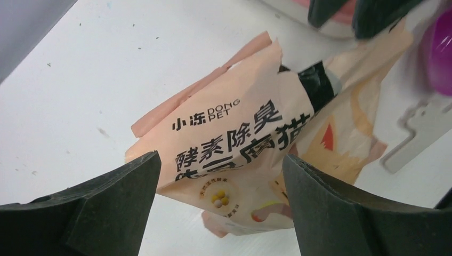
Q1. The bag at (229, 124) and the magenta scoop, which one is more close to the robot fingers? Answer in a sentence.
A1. If you compare the bag and the magenta scoop, the one nearest the gripper jaws is the bag.

